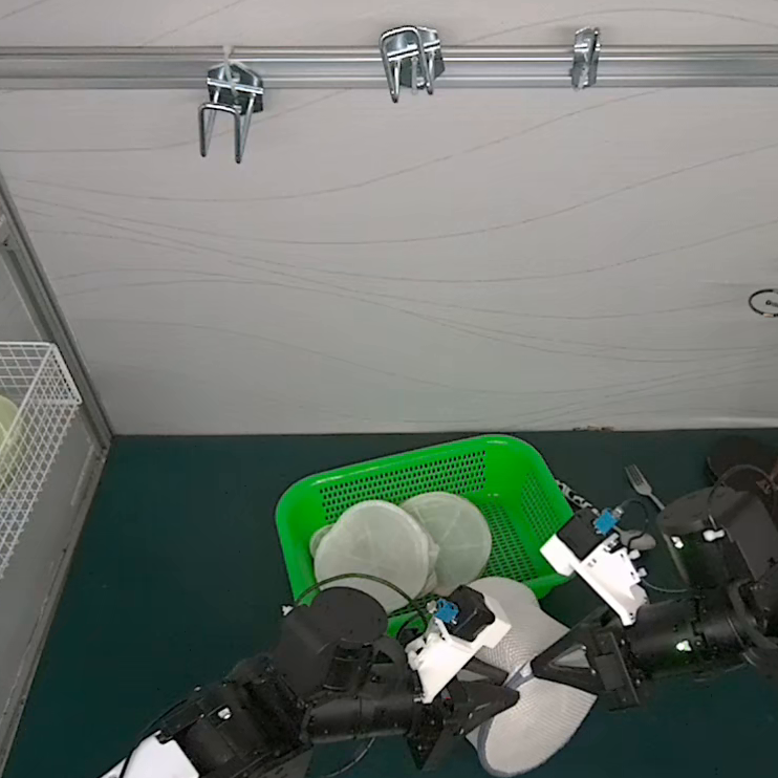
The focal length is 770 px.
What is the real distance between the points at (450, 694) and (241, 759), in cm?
17.2
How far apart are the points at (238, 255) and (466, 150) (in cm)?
33.3
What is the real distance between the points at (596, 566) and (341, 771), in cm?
26.6
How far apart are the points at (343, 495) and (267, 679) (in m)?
0.543
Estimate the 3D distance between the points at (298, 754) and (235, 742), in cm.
4.5
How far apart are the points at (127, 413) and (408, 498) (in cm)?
49.8
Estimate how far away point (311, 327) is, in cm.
110.4
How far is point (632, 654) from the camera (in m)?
0.580
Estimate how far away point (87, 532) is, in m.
1.120
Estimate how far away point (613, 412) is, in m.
1.260
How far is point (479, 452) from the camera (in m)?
1.104
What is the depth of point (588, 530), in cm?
60.3
